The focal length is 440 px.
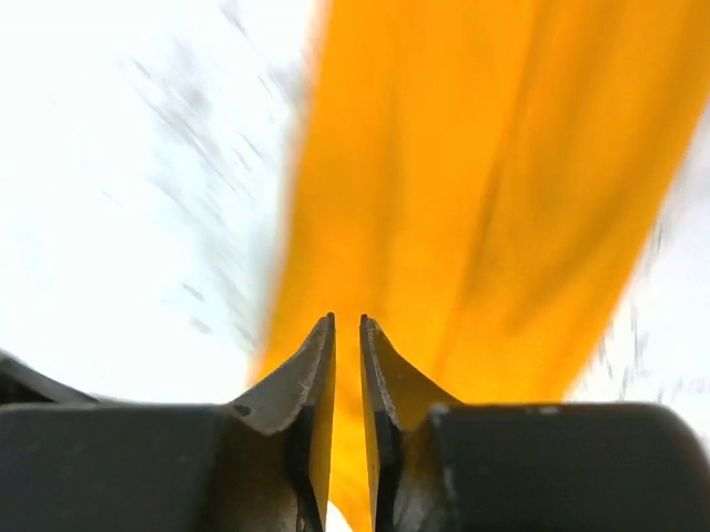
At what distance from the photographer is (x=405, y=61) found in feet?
0.672

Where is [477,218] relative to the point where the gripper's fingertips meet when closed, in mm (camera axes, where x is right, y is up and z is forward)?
(65, 45, 70)

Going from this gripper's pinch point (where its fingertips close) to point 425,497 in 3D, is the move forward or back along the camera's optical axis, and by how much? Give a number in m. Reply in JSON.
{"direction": "back", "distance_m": 0.103}

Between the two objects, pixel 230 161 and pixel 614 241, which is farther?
pixel 230 161

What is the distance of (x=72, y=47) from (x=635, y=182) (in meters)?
0.348

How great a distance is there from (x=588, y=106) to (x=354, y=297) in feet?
0.500

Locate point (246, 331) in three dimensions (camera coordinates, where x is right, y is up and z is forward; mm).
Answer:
(-73, -44, 297)

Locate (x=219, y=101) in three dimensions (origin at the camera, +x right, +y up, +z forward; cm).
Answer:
(-8.2, 10.2, 26.5)

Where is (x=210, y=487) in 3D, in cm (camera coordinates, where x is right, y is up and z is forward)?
(-1.1, -1.7, 3.4)

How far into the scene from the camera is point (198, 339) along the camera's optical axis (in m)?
0.311

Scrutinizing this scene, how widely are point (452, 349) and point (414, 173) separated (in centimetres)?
9.9

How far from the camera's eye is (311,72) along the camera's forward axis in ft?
0.801

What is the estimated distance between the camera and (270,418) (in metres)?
0.070

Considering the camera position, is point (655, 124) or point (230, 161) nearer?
point (655, 124)

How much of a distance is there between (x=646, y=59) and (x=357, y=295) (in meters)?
0.177

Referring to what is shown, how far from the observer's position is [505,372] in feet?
0.784

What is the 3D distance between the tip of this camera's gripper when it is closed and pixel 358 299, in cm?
10.8

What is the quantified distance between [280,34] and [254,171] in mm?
79

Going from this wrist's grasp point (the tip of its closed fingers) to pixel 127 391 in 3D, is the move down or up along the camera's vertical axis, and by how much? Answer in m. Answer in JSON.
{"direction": "down", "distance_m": 0.079}

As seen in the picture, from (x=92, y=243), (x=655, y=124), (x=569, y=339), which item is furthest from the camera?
(x=92, y=243)

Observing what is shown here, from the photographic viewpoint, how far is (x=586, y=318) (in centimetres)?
22.0

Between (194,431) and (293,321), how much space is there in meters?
0.244

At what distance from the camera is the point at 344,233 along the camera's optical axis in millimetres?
250

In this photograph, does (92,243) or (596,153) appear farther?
(92,243)

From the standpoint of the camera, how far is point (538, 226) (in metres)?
0.213

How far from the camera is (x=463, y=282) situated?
22.8 cm

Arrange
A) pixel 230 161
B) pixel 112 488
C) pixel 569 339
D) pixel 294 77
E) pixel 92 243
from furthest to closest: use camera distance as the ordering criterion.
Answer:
pixel 92 243 > pixel 230 161 > pixel 294 77 > pixel 569 339 > pixel 112 488
